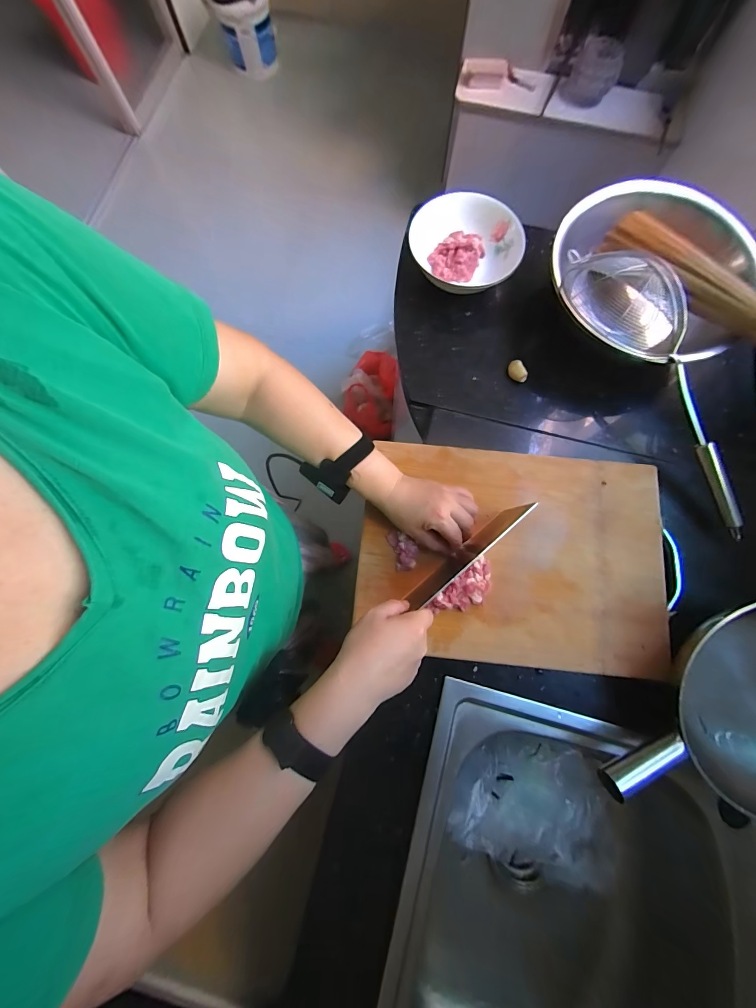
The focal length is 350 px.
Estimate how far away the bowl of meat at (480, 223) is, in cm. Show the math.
Opposite edges: (408, 242), (525, 242)
Actual size: about 18.6 cm
Size in pixels = 525 - 408 = 117 px
Depth = focal length * actual size / size in pixels = 350 * 18.6 / 117 = 55.6 cm
